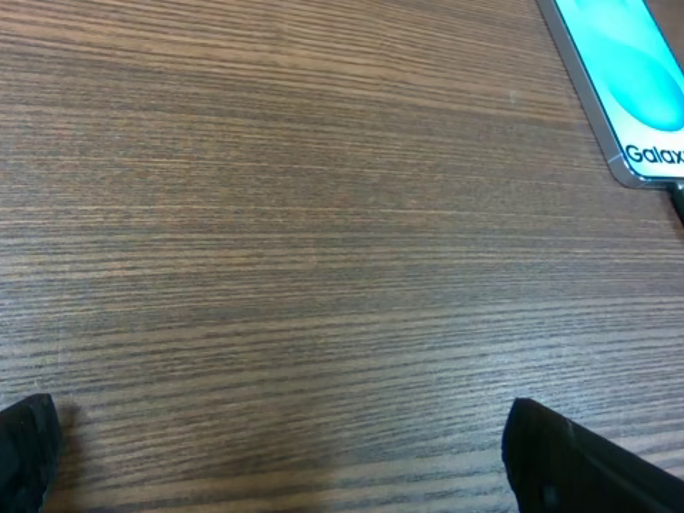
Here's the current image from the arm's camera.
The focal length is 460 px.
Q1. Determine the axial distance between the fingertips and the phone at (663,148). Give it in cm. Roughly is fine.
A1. The approach-axis offset between the TCP and the phone at (663,148) is 13 centimeters.

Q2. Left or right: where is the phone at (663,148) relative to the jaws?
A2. For alignment with the phone at (663,148), the direction of travel is right.

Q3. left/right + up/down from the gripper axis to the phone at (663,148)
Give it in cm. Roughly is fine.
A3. In the tool frame, pointing the fingers straight at the phone at (663,148) calls for a shift of 16 centimeters to the right and 3 centimeters up.

